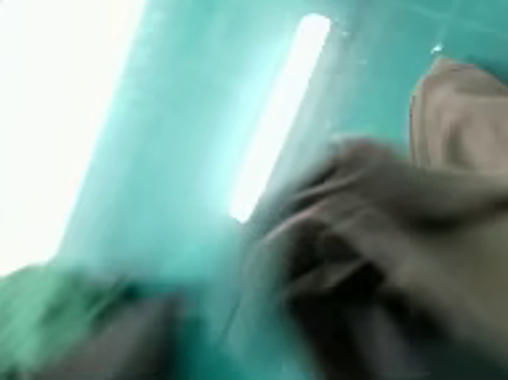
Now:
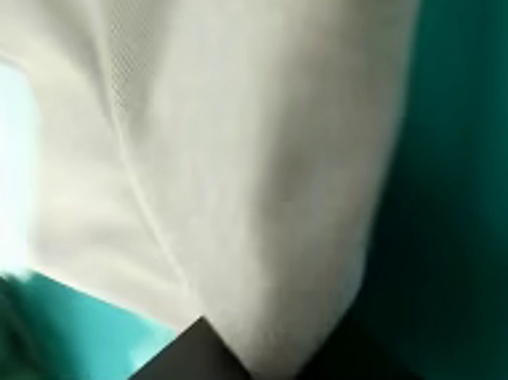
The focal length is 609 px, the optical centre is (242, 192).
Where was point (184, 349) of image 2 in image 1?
on the gripper
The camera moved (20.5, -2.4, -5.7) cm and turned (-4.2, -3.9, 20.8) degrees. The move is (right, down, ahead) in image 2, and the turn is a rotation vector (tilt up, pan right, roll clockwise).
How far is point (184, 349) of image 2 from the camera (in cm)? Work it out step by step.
Match in image 1: it moves with the camera, so can't triangulate
Depth ≈ 11.8 cm
